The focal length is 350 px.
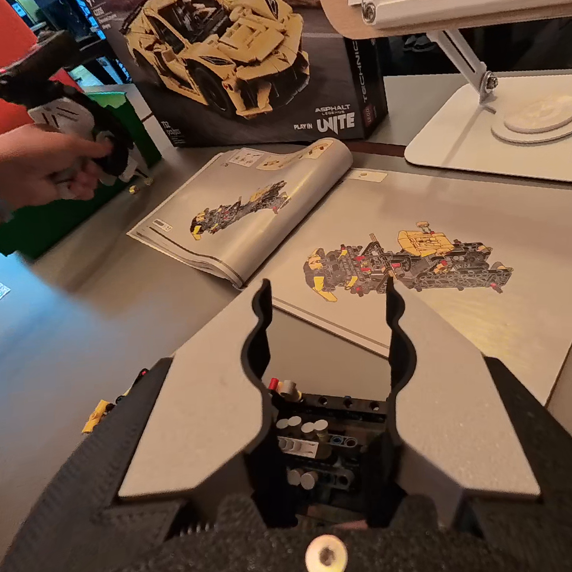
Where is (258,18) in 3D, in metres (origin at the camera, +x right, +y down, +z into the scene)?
(-0.023, -0.280, 0.409)

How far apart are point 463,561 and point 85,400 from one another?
362 mm

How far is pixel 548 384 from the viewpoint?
0.172 meters

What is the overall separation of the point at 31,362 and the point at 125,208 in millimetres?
268

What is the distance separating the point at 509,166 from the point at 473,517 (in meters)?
0.333

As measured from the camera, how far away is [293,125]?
0.481 m

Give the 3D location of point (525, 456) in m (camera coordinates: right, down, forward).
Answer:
(0.046, 0.033, 0.058)

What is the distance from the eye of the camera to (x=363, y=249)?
0.307 meters

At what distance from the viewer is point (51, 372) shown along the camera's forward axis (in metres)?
0.384

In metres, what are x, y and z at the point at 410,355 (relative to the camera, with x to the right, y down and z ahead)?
(0.035, 0.020, 0.091)

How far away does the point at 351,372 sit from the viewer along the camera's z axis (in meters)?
0.235

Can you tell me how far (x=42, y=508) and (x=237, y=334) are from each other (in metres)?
0.055

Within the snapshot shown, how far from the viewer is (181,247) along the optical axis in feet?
1.449

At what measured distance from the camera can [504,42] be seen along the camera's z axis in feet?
5.333

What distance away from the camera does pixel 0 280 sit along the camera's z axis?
0.598m

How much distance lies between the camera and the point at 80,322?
0.428 metres
